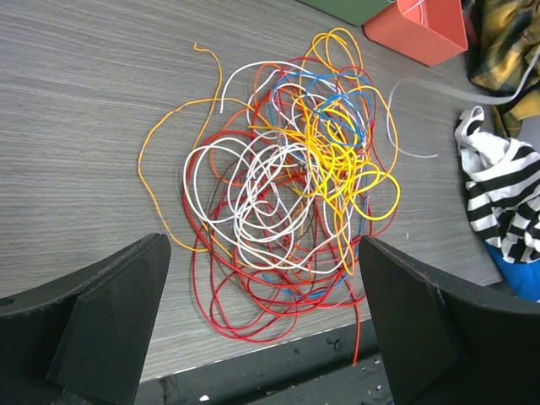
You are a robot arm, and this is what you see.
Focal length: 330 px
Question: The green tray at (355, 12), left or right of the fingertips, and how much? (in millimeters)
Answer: About 117 millimeters to the right.

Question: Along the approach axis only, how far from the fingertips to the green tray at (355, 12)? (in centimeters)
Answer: Approximately 38.4 centimeters.

